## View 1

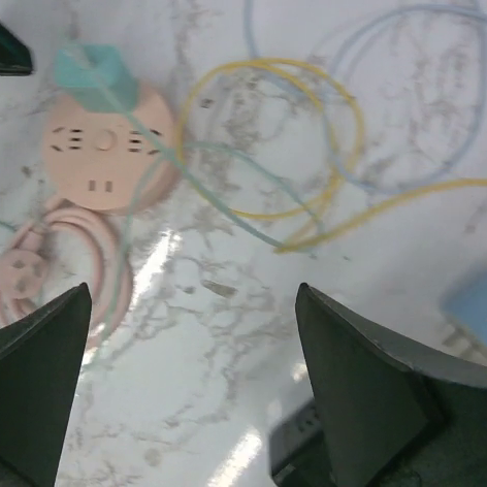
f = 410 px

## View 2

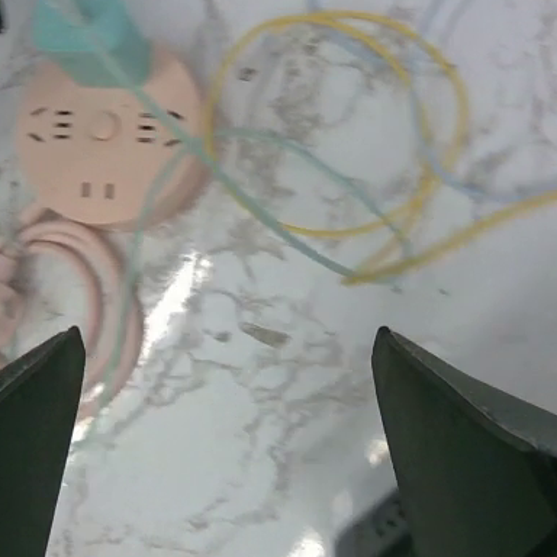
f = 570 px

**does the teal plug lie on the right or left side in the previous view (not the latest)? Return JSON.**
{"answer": "left"}

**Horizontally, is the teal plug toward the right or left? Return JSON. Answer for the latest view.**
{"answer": "left"}

